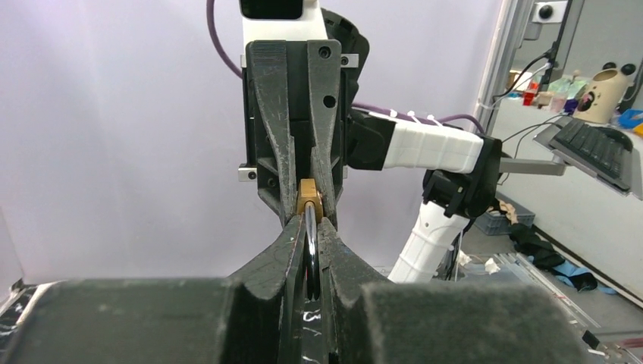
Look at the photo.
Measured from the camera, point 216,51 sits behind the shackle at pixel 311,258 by 50.6 cm.
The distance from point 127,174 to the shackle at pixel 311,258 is 70.2 cm.
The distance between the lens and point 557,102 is 259.1 cm.
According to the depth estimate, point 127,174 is 68.9 cm from the camera.
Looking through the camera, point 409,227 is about 85.1 cm away.
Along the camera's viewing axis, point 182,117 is 65.9 cm out.
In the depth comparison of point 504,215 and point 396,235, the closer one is point 396,235.
